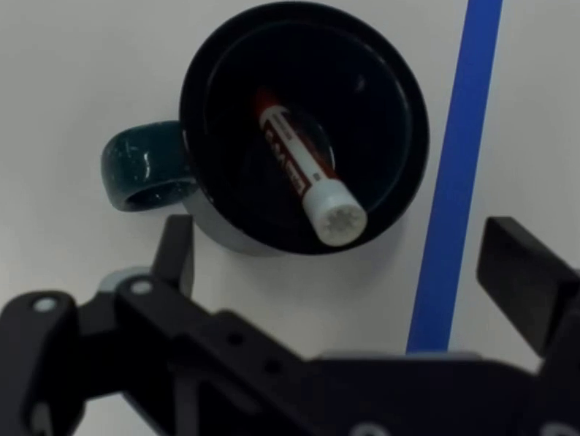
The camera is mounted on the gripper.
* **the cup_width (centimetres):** 12.6
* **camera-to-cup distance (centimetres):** 23.4
